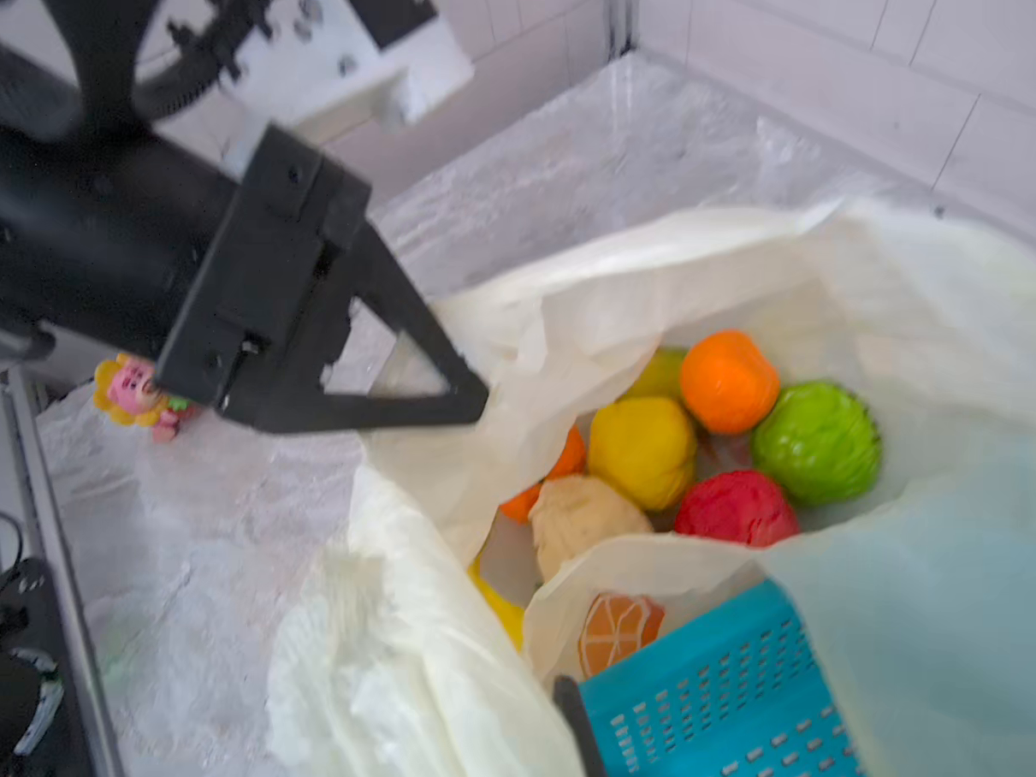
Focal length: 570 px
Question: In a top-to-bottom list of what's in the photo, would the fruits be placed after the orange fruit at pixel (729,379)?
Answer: Yes

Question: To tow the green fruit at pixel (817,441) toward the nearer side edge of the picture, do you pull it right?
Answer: Yes

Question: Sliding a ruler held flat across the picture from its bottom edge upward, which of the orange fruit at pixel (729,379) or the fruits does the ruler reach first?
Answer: The fruits

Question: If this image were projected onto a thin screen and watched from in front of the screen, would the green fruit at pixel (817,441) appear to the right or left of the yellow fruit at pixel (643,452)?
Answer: Right

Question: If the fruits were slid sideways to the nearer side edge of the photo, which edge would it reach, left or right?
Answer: Right

